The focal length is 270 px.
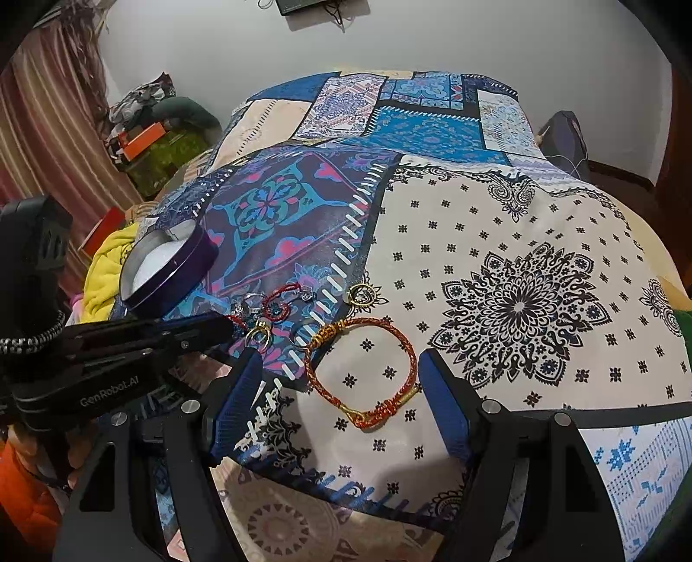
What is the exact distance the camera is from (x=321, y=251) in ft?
0.64

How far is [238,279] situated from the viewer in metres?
0.20

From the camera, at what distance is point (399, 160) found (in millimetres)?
234

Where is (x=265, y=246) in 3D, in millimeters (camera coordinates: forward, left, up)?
(208, 57, 32)

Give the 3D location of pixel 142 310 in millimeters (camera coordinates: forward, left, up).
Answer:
(174, 158, -20)

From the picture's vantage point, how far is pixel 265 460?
10.8cm

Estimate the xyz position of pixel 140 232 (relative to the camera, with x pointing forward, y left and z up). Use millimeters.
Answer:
(395, 370, 101)

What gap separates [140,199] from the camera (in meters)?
1.41

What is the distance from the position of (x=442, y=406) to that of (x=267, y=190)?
234 millimetres

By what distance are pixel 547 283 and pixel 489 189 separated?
104mm

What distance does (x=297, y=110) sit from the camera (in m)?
0.55

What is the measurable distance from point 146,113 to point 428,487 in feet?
6.04

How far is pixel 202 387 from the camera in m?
0.15

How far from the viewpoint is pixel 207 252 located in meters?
0.21

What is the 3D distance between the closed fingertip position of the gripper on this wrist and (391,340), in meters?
0.04

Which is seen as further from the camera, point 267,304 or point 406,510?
point 267,304

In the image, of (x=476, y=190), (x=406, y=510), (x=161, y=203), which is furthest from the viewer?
(x=161, y=203)

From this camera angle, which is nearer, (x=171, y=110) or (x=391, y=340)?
(x=391, y=340)

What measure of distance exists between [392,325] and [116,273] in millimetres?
563

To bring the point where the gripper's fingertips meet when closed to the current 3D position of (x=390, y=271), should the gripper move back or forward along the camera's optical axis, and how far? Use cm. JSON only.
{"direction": "forward", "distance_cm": 4.8}

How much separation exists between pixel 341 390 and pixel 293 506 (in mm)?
68

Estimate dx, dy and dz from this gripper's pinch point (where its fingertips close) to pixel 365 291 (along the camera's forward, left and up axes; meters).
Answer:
(0.046, -0.017, 0.033)

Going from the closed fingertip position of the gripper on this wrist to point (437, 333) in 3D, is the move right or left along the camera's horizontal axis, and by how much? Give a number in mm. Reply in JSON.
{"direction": "right", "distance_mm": 56}

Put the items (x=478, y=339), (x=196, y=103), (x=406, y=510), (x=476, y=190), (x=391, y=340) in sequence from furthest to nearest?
(x=196, y=103)
(x=476, y=190)
(x=391, y=340)
(x=478, y=339)
(x=406, y=510)

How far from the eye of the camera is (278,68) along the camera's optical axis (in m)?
1.06

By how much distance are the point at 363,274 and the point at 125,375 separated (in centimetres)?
15.3

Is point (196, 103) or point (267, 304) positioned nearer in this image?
point (267, 304)
